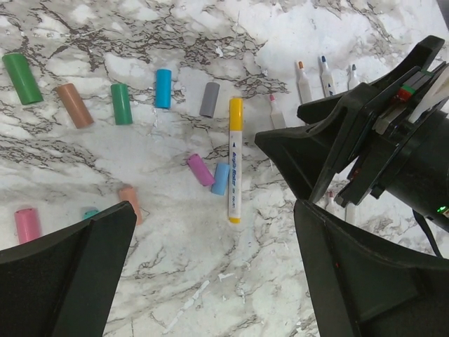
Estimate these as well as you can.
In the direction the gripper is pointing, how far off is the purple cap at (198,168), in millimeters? 81 mm.
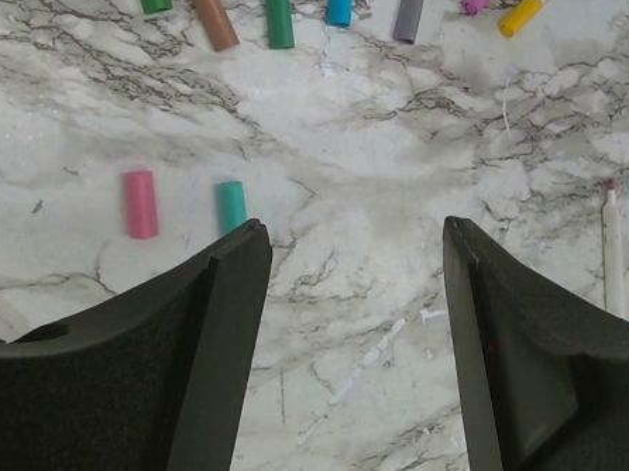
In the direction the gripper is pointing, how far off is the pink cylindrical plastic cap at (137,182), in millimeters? 72 mm.
